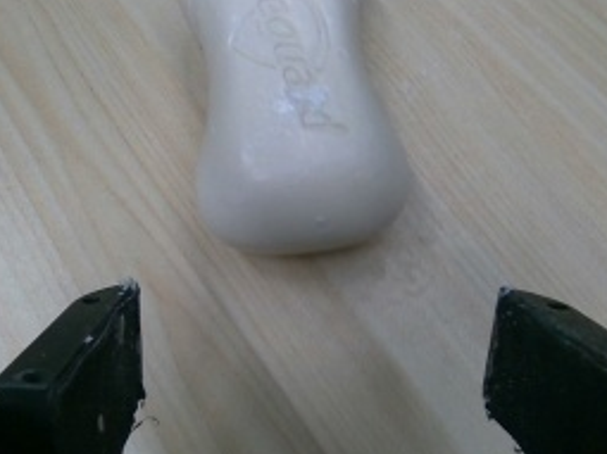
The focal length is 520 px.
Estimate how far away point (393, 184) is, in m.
0.117
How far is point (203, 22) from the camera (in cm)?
12.6
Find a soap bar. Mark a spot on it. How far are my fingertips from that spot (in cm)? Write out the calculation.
Where the fingertips would meet: at (303, 317), depth: about 11.2 cm
Soap bar: at (296, 124), depth: about 11.3 cm
Ahead = object depth - fingertip depth = 11.3 - 11.2 = 0.1 cm
Right of the fingertips: about -0.2 cm
Down from the fingertips: about -4.2 cm
Total distance = sqrt(ahead^2 + right^2 + down^2) = sqrt(0.1^2 + (-0.2)^2 + (-4.2)^2) = 4.2 cm
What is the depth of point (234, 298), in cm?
13.7
